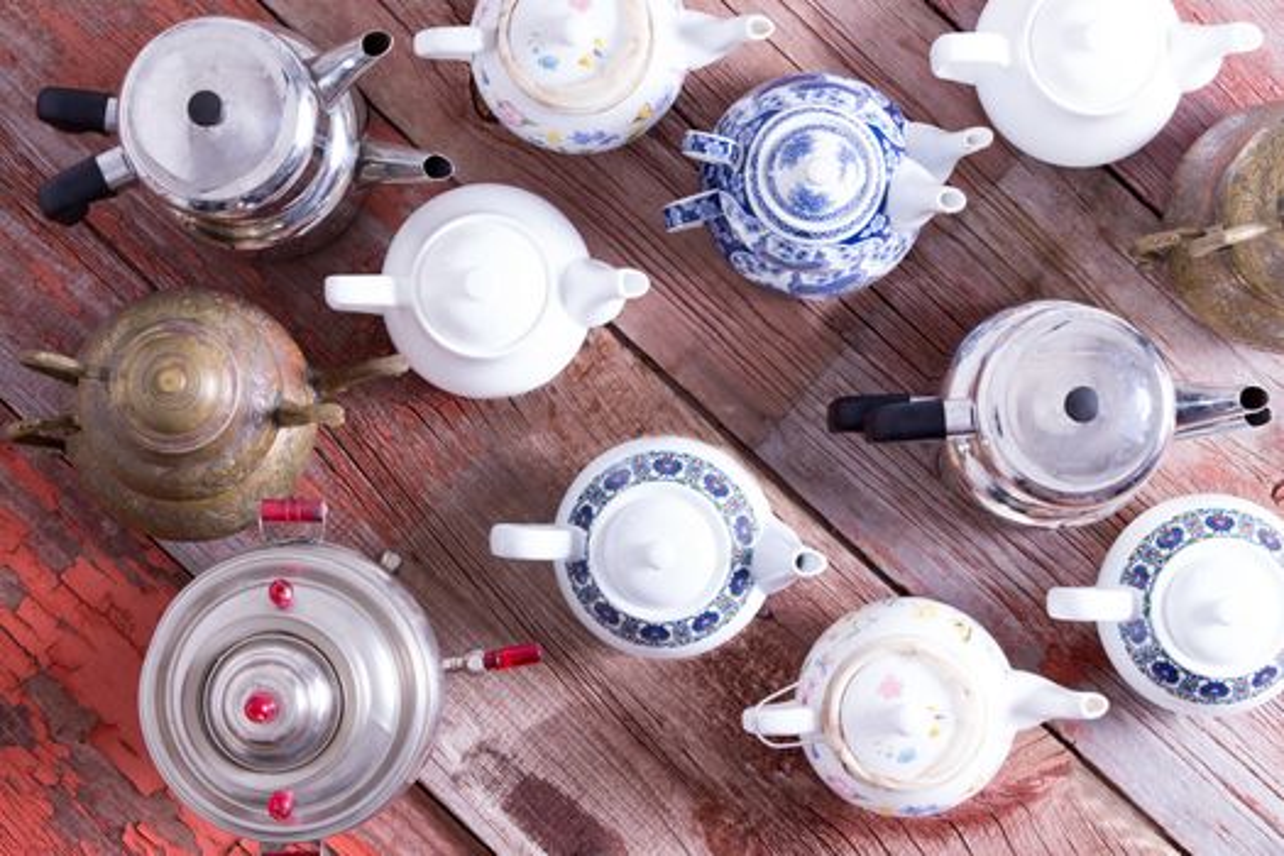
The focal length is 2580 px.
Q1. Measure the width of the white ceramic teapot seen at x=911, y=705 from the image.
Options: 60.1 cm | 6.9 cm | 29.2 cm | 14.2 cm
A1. 14.2 cm

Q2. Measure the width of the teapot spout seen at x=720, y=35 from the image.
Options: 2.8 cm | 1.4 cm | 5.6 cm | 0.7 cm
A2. 2.8 cm

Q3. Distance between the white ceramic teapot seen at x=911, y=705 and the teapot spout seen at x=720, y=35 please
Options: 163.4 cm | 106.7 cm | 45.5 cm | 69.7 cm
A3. 45.5 cm

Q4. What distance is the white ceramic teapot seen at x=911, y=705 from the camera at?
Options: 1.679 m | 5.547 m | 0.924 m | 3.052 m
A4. 1.679 m

